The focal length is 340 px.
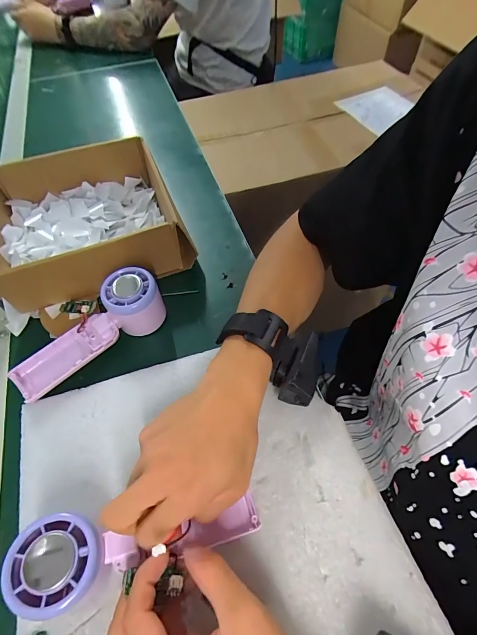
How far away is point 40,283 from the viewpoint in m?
0.358

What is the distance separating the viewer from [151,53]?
0.793 meters

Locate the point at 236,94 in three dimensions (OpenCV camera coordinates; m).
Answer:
(-0.007, -0.578, 0.896)

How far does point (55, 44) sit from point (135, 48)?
9.12 inches

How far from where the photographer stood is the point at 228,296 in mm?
399

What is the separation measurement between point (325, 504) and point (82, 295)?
1.096ft

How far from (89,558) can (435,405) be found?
0.247 m

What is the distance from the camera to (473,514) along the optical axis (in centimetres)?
21.8

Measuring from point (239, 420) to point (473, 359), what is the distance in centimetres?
15.9

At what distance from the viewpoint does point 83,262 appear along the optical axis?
35.8cm

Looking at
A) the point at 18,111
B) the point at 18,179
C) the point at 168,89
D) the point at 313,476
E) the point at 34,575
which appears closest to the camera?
the point at 34,575

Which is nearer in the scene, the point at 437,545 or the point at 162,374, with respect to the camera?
the point at 437,545

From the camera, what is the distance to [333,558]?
0.242 m

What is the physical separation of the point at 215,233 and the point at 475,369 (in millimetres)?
336

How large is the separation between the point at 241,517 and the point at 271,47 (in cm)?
136.0

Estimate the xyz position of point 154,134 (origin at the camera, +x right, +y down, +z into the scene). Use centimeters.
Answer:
(-15.4, -33.1, 61.8)

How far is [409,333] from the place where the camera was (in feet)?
0.791

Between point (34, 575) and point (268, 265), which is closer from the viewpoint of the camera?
point (34, 575)

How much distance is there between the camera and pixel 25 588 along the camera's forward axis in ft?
0.628

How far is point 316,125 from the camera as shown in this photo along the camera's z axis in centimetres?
77.1

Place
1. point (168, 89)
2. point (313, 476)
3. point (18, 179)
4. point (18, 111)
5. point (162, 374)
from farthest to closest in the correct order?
point (18, 111)
point (168, 89)
point (18, 179)
point (162, 374)
point (313, 476)

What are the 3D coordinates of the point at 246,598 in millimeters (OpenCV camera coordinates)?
(4, 156, 181)

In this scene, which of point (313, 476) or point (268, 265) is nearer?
point (313, 476)
